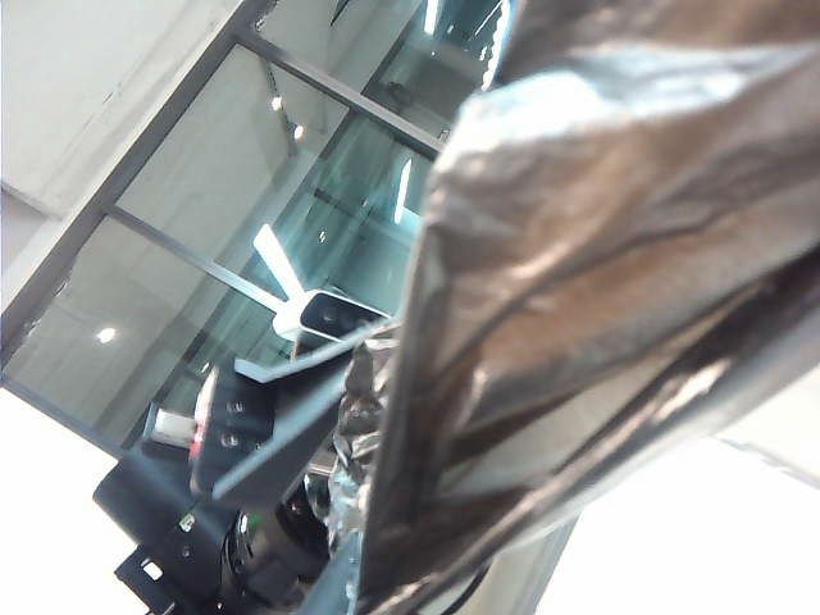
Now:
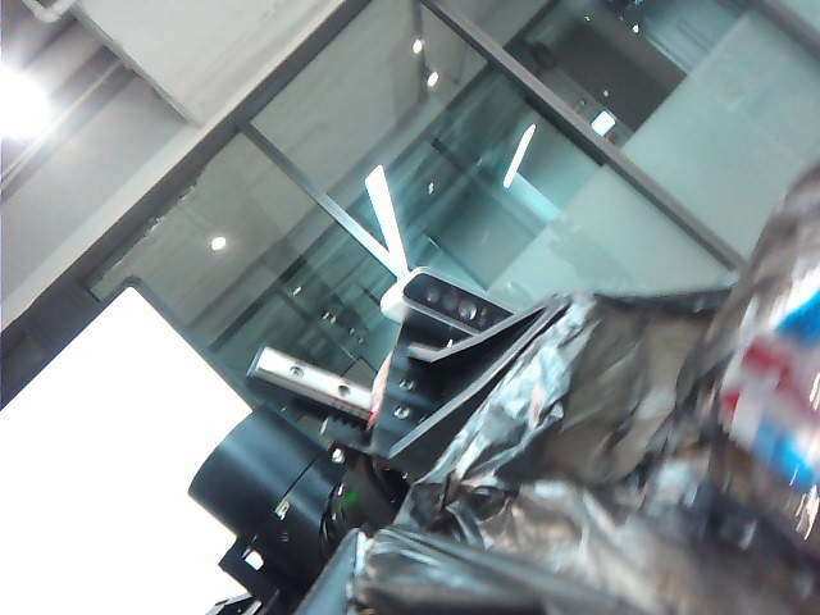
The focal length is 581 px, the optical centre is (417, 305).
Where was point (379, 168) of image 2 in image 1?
[266, 227]
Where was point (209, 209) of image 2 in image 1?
[90, 301]
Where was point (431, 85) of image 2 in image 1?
[298, 138]
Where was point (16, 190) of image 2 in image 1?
out of view
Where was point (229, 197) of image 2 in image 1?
[111, 285]
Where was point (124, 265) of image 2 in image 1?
[8, 379]
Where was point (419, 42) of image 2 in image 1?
[277, 100]
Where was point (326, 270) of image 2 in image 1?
[232, 340]
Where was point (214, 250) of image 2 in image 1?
[104, 343]
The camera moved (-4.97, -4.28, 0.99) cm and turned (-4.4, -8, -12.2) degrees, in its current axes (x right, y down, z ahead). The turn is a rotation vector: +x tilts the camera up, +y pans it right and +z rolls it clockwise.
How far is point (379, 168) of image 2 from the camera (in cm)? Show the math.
In image 1: (266, 227)
Lens distortion: small
Corrected for the turn = (266, 227) rotated by (4.4, 8, 12.2) degrees = (372, 162)
Shift in x = 372 - 379 = -7 px, too small to triangulate
Estimated depth ≈ 354.8 cm
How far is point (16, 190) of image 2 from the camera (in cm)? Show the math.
In image 1: out of view, so can't triangulate
Estimated depth ≈ 261.3 cm
